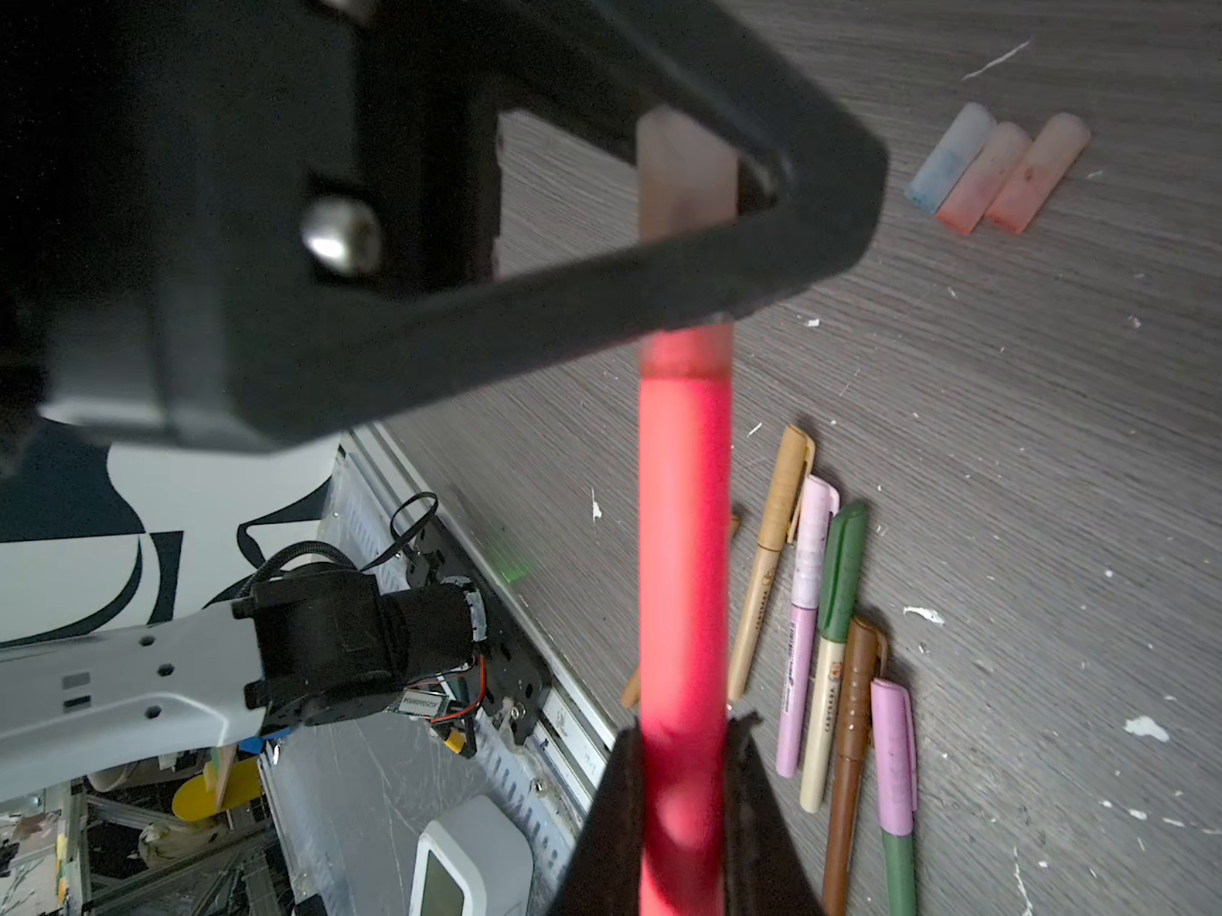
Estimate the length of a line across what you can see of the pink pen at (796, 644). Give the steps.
True span ≈ 13.5 cm
Edges: (776, 771), (823, 481)
Span in pixels = √((823 − 776)² + (771 − 481)²) = 294 px
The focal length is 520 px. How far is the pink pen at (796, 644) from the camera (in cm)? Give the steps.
Depth = focal length × true span ÷ span in pixels = 520 × 13.5 ÷ 294 = 23.9 cm
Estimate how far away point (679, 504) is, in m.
0.074
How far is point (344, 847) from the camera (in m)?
0.568
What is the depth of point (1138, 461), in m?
0.181
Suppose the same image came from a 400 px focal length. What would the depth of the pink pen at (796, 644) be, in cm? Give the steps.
Depth = focal length × true span ÷ span in pixels = 400 × 13.5 ÷ 294 = 18.4 cm
